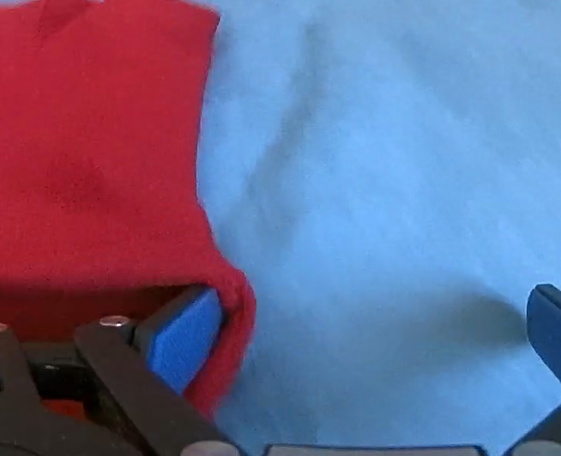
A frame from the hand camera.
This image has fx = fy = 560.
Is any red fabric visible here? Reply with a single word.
Yes
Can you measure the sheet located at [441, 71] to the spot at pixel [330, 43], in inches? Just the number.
2.1
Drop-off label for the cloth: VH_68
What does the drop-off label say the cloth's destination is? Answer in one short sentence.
The cloth's destination is VH_68.
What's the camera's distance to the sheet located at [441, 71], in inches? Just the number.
9.2
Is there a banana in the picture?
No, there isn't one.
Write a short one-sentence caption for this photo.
A gripper holds a folded red cloth above a light blue fabric surface.
